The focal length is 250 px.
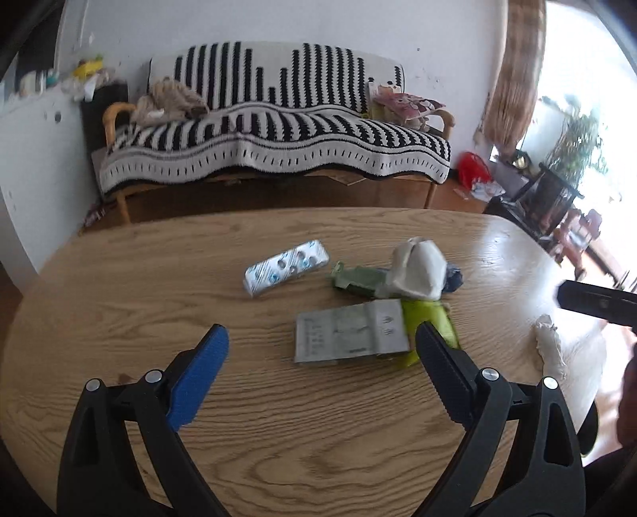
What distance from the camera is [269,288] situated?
0.284 meters

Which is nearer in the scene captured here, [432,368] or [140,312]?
[432,368]

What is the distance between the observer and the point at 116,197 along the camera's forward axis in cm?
81.7

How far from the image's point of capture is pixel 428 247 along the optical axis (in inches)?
9.77

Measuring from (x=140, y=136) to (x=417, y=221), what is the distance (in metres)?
1.030

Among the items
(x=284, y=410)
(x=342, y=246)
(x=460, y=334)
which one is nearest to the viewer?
(x=284, y=410)

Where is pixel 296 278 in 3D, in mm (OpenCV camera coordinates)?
(-29, 25, 304)

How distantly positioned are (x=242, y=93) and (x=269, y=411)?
4.669 feet

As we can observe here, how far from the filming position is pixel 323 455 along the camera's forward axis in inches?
6.13

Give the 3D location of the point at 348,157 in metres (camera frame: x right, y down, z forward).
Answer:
(0.118, -0.418, 0.951)

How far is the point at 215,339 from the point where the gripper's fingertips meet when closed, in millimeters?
56

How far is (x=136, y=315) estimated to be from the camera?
22.6 cm

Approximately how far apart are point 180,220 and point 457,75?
7.669 ft

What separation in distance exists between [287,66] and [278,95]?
0.676 ft

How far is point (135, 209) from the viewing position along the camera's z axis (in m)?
1.158

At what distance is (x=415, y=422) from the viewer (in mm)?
181

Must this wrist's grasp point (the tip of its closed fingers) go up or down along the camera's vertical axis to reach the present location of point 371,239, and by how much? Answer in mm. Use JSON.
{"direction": "up", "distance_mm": 66}

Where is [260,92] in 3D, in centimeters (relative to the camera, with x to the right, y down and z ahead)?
(-32.9, -92.1, 110.0)

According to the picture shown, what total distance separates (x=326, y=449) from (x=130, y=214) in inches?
61.08

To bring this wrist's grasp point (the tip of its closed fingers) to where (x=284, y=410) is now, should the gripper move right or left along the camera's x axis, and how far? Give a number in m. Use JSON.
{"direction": "left", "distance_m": 0.031}

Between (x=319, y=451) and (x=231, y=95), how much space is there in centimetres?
146.9

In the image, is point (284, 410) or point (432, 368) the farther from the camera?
point (284, 410)

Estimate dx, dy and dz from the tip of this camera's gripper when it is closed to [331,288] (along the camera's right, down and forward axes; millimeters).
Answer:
(14, 2, 169)

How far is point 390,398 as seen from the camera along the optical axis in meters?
0.200

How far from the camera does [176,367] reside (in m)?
0.074

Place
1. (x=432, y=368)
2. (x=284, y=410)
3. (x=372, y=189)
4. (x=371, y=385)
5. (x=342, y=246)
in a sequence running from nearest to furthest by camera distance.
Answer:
(x=432, y=368)
(x=284, y=410)
(x=371, y=385)
(x=342, y=246)
(x=372, y=189)

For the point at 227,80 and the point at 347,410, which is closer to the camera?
the point at 347,410
